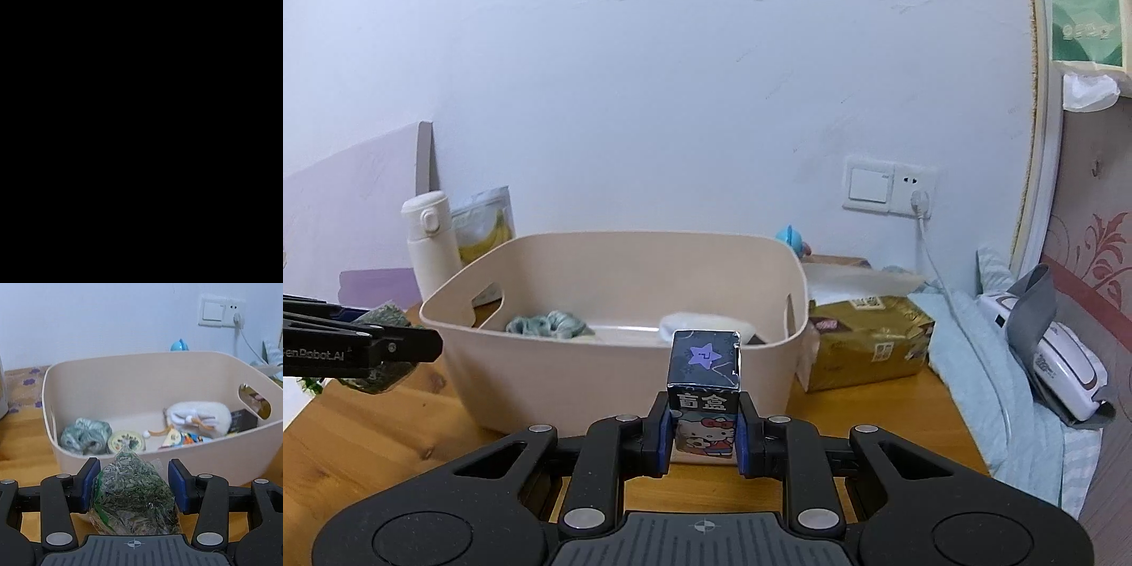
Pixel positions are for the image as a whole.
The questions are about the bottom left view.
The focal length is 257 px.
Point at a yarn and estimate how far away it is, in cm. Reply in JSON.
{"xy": [86, 436], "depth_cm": 33.1}
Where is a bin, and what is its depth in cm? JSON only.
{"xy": [204, 453], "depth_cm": 21.6}
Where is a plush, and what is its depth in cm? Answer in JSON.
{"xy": [199, 417], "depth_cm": 36.2}
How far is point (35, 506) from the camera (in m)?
0.09
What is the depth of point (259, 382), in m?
0.35
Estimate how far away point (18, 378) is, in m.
0.54
